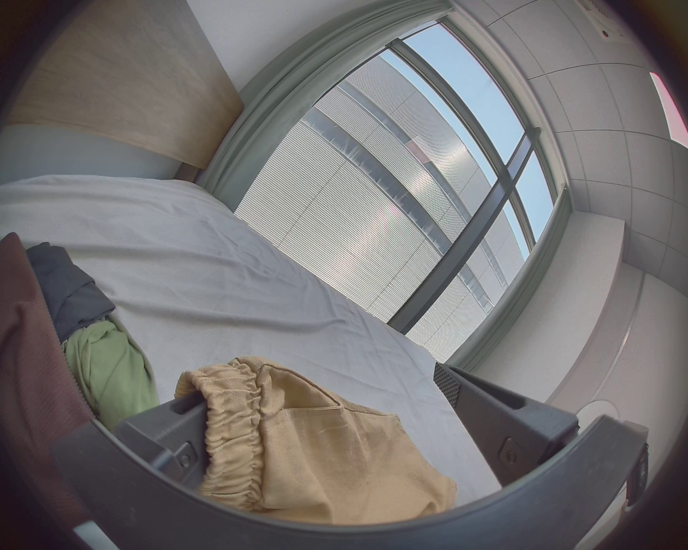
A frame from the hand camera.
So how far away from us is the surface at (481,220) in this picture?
approx. 120.1 centimetres
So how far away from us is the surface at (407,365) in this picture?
approx. 75.2 centimetres
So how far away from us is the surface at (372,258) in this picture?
approx. 119.9 centimetres
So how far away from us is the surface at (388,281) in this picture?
approx. 128.1 centimetres
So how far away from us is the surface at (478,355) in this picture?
approx. 145.3 centimetres
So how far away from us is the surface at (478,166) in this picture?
approx. 115.3 centimetres
